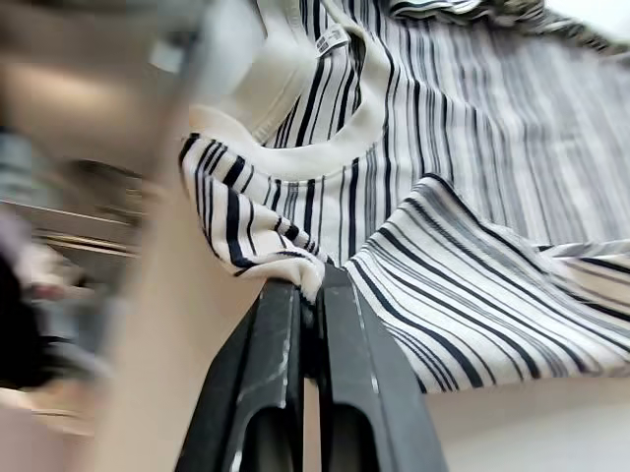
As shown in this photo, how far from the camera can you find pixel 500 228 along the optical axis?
0.154m

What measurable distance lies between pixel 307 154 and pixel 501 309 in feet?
0.382

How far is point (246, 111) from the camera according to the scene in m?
0.153

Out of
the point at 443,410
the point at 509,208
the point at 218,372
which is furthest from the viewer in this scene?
the point at 509,208

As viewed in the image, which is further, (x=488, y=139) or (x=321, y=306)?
(x=488, y=139)

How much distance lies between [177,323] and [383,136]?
0.138 metres

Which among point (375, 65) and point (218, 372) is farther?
point (375, 65)

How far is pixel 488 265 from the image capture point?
14.6 cm

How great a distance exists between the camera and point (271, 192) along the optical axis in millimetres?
137

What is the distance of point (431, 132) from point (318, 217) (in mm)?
96

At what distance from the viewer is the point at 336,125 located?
0.161 metres

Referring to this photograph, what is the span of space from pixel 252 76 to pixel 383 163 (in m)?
0.082

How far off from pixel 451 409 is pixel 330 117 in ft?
0.490

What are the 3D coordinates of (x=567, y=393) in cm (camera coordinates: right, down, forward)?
(11.5, 6.4, 13.4)

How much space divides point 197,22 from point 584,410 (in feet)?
0.912

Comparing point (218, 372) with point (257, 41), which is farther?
point (257, 41)

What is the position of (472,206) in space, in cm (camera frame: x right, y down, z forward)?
(8.4, -2.5, 15.8)

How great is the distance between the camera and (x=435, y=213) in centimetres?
15.0

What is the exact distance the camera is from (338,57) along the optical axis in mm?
175

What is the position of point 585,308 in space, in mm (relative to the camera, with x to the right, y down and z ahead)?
(134, 27, 147)

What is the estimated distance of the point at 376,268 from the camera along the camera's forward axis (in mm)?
135

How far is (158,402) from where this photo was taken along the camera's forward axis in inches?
4.19

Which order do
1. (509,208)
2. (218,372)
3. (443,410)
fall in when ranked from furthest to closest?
(509,208), (443,410), (218,372)
